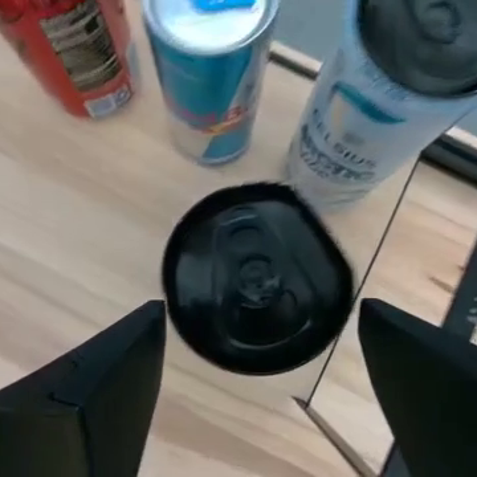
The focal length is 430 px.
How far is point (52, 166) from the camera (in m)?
0.29
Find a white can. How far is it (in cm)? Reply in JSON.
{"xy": [410, 92], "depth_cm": 13.4}
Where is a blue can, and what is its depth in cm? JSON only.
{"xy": [203, 73], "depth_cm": 17.0}
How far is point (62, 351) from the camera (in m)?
0.31
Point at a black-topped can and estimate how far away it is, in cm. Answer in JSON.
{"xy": [257, 294], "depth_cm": 11.7}
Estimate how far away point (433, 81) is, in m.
0.14
